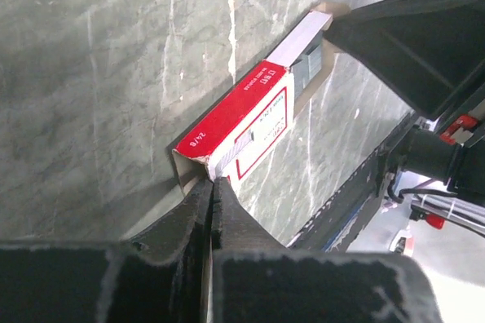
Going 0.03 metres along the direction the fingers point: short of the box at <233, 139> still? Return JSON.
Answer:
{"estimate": false}
